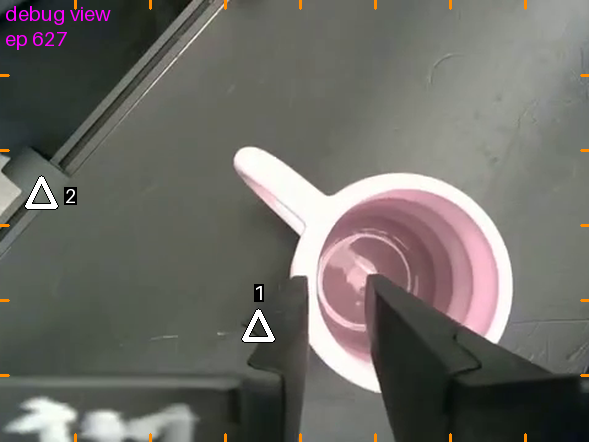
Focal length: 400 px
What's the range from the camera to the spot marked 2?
0.264 m
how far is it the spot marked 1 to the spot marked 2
0.253 m
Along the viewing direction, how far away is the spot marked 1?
0.074 m
